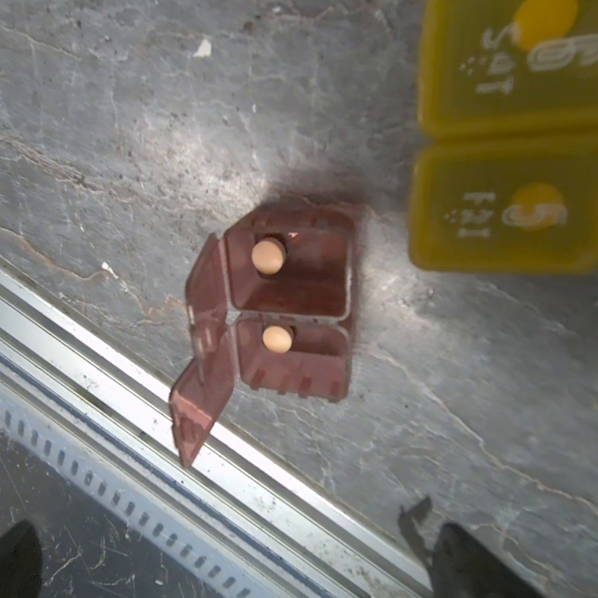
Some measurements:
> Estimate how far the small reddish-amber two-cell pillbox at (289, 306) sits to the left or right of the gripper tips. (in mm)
right: 13 millimeters
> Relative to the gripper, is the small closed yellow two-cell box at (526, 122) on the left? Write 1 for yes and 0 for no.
0
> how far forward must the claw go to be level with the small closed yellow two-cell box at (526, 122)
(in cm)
approximately 2.7 centimeters
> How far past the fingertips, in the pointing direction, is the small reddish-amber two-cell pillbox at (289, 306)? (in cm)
approximately 4.9 centimeters
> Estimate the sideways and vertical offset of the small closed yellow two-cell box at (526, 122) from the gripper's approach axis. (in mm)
right: 57 millimeters, up: 84 millimeters
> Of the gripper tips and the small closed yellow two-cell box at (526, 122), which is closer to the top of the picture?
the small closed yellow two-cell box at (526, 122)
